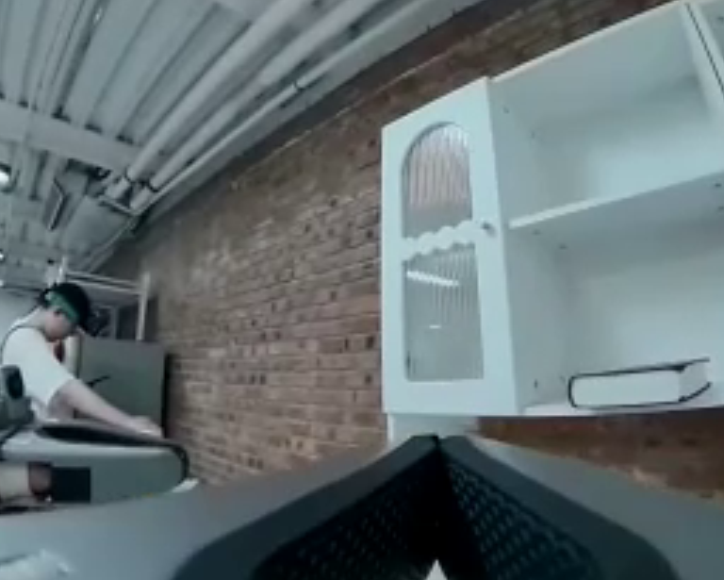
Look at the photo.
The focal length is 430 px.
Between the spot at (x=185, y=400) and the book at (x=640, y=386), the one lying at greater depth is the spot at (x=185, y=400).
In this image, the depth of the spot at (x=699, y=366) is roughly 1.7 feet.
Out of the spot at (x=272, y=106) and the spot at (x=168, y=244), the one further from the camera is the spot at (x=168, y=244).
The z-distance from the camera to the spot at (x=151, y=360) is 8.2 feet.
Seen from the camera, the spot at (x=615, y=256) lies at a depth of 2.5 feet.
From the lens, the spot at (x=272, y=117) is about 6.7 feet away.
